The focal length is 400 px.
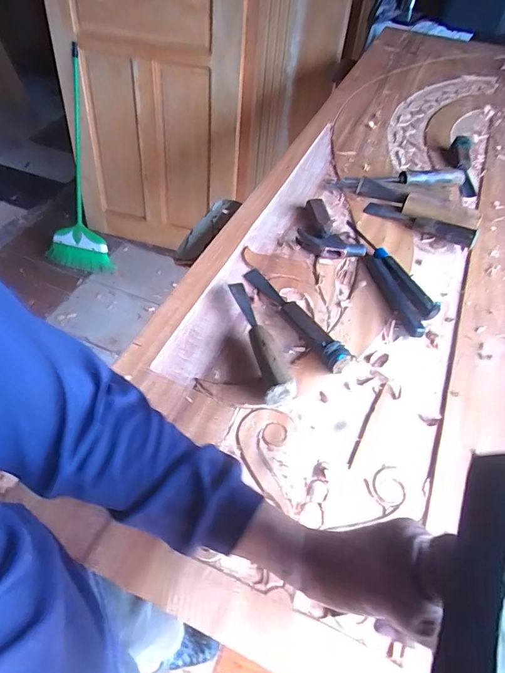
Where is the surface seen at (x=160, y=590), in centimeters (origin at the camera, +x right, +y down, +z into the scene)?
(-8.4, 23.2, 36.6)

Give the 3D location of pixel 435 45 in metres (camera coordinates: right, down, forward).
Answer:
(0.552, -0.876, 1.207)

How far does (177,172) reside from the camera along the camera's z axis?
5.812 feet

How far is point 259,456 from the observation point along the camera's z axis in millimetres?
453

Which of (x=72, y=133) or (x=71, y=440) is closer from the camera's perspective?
(x=71, y=440)

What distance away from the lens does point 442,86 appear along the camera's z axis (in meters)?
1.072

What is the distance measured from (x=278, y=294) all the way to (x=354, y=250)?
15.5cm

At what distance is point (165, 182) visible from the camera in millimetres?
1831

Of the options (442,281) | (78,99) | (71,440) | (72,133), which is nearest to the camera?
(71,440)

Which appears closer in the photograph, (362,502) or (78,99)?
(362,502)

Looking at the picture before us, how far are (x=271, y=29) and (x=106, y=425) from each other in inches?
62.65

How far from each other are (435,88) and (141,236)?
1.420 meters

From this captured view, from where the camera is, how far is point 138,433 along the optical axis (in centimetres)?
34.6

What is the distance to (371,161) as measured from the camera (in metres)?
0.854

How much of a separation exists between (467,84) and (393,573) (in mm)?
1257

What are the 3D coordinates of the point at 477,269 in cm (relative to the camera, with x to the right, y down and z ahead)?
(36.8, -11.0, 65.7)

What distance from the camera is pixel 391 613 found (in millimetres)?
252

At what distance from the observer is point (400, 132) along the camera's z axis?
92.9 cm

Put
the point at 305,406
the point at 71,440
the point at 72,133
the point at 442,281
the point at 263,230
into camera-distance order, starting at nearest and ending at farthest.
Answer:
the point at 71,440
the point at 305,406
the point at 442,281
the point at 263,230
the point at 72,133

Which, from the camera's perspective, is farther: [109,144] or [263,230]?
[109,144]

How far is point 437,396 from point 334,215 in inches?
15.35

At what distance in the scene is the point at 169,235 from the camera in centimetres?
195.2

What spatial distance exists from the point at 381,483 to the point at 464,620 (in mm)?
237
